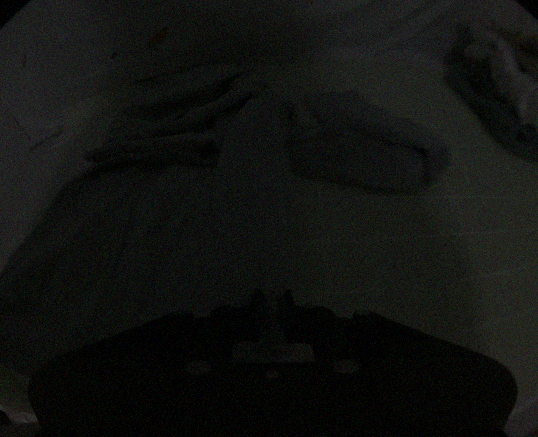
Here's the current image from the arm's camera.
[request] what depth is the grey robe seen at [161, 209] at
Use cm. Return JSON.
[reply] {"answer_cm": 19.7}
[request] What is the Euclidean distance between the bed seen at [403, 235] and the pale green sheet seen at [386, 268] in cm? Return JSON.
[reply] {"answer_cm": 3.1}
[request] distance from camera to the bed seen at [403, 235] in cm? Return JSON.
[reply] {"answer_cm": 17.0}
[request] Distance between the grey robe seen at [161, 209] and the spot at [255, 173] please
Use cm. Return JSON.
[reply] {"answer_cm": 8.7}
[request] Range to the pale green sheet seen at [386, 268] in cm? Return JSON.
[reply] {"answer_cm": 16.1}
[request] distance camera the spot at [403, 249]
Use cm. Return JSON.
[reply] {"answer_cm": 16.5}
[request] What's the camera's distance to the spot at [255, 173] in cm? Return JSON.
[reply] {"answer_cm": 17.9}
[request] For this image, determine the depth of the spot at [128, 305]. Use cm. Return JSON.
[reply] {"answer_cm": 16.2}
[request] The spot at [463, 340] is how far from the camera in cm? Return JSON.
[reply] {"answer_cm": 12.4}
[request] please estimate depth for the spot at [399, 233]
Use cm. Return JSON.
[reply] {"answer_cm": 17.1}
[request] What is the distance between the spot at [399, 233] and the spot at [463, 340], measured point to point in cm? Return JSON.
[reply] {"answer_cm": 9.3}
